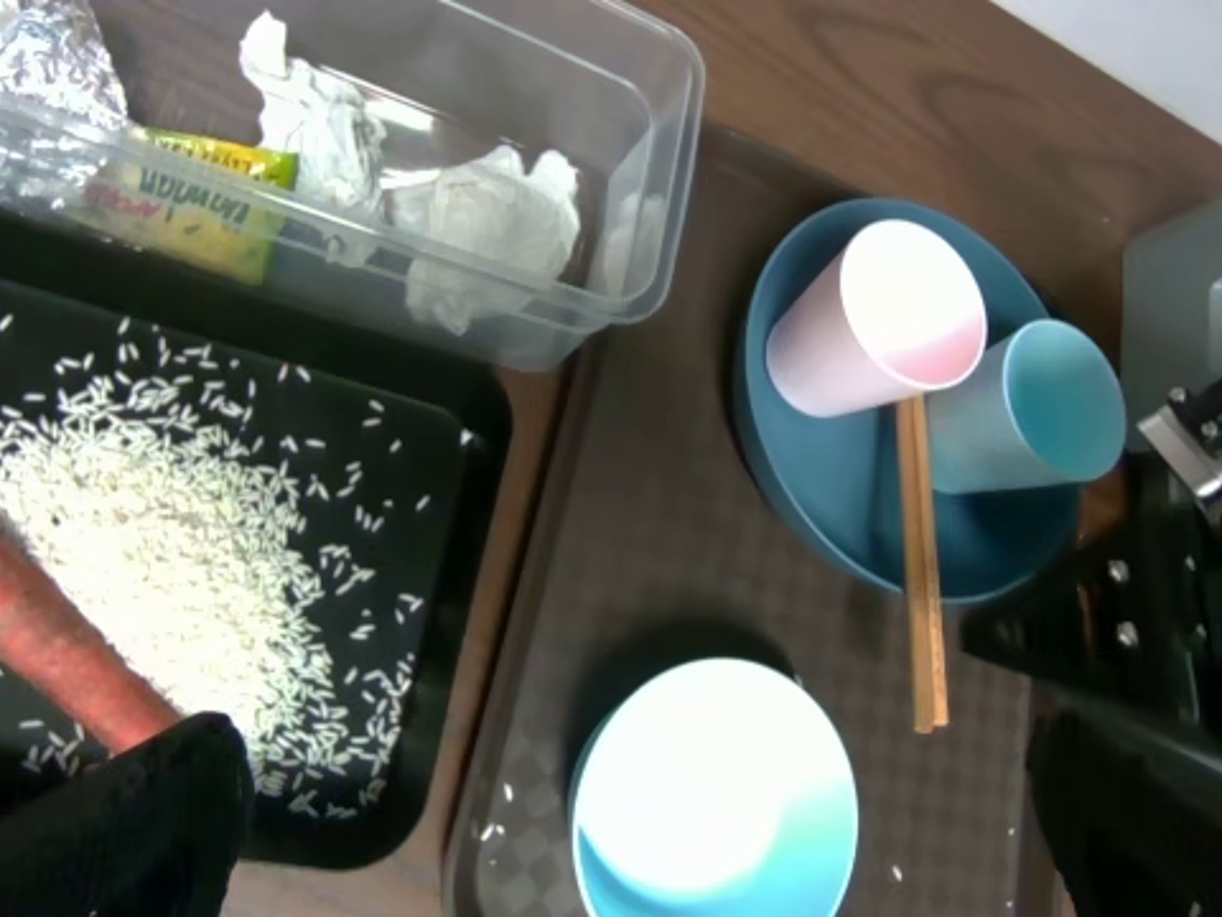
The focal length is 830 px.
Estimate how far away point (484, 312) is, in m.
0.311
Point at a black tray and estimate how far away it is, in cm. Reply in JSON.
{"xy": [64, 281], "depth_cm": 30.9}
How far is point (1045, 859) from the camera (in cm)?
41.7
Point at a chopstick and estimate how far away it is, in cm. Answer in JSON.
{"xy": [930, 714], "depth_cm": 32.9}
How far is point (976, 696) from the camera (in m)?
0.425
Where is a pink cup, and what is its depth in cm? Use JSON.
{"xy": [879, 332], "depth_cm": 35.6}
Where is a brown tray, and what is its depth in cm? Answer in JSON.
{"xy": [670, 576], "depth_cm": 37.7}
